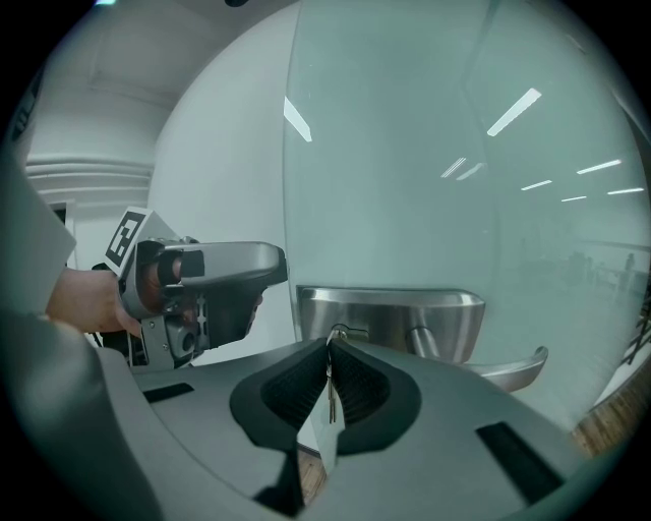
Input: Length of the straight line joining the lock plate at column 398, row 317 and pixel column 317, row 122 in m?
Output: 0.22 meters.
Input: Tell me if the lock plate at column 398, row 317 is nearer to the camera than 0.06 meters.
Output: No.
Input: Which one is closer up, pixel column 466, row 248 or pixel column 320, row 124?
Output: Pixel column 466, row 248.
Input: distance camera pixel column 317, row 122
In m, please.
Output: 0.14 meters.
Input: Based on this photo, what's the distance between pixel column 455, row 198 and pixel column 320, row 124 in m?
Output: 0.16 meters.
